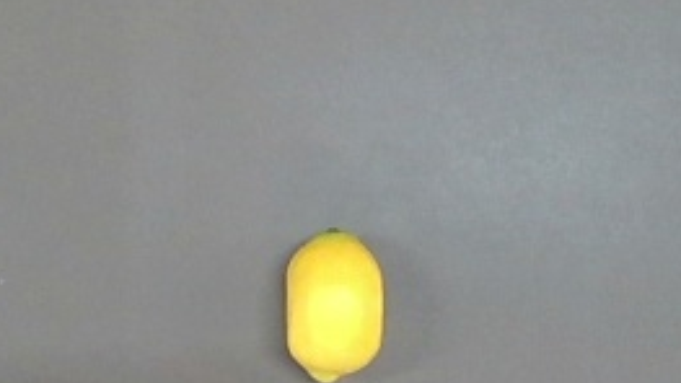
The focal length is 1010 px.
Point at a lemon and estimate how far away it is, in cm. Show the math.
Pixel: (335, 285)
Opposite edges: (335, 231), (335, 379)
Size in the image = 379 - 231 = 148 px
Physical size ≈ 8.7 cm
Distance from the camera = focal length * physical size / size in the image = 1010 * 8.7 / 148 = 59.4 cm
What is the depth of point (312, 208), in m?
0.633
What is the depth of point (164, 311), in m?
0.639
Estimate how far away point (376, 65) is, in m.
0.625
